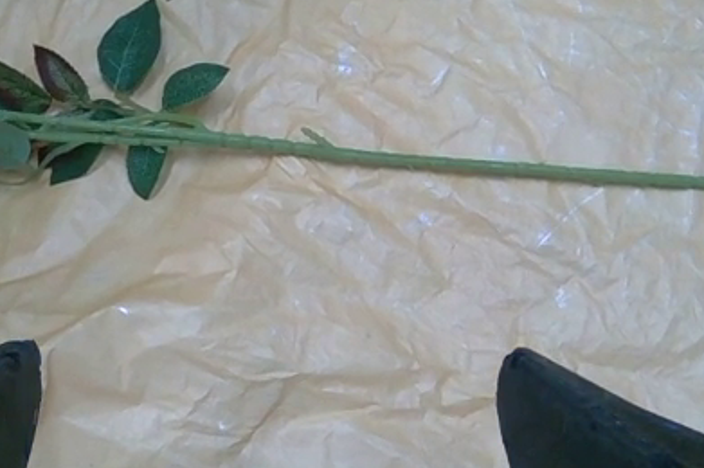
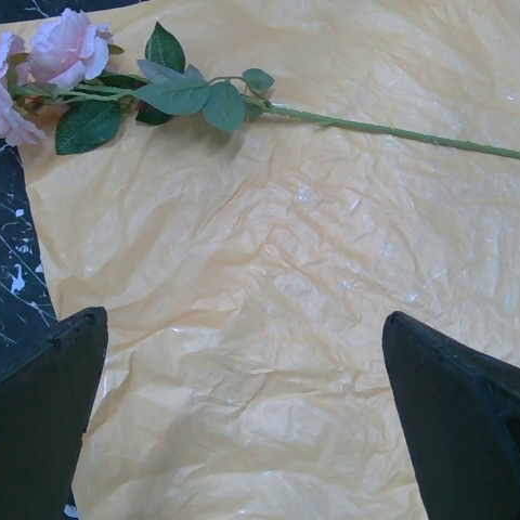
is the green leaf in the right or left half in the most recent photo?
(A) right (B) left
(B) left
